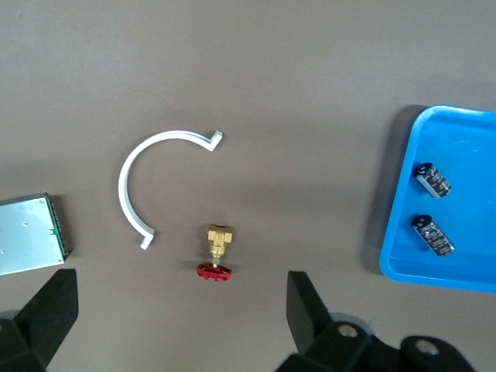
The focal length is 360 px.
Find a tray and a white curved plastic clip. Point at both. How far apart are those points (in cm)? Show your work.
Tray: pixel (454, 137), depth: about 51.8 cm
White curved plastic clip: pixel (198, 139), depth: about 48.3 cm
Gap in the image plane: about 37.4 cm
Depth gap = 51.8 - 48.3 = 3.5 cm
Total distance = sqrt(gap in the image plane^2 + depth gap^2) = sqrt(37.4^2 + 3.5^2) = 37.6 cm
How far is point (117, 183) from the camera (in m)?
0.516
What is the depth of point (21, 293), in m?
0.542
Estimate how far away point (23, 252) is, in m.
0.492
